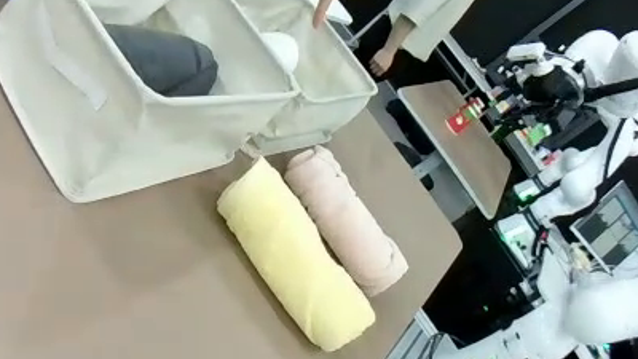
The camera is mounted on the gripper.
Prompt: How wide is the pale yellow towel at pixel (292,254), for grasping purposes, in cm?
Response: about 7.5 cm

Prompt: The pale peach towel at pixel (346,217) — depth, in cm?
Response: about 75.4 cm

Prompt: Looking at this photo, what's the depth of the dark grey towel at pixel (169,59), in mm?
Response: about 605 mm

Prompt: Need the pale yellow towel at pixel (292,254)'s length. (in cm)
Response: about 20.6 cm

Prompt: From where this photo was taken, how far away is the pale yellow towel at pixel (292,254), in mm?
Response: about 605 mm

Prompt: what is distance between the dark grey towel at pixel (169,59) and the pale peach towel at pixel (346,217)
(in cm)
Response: about 30.4 cm

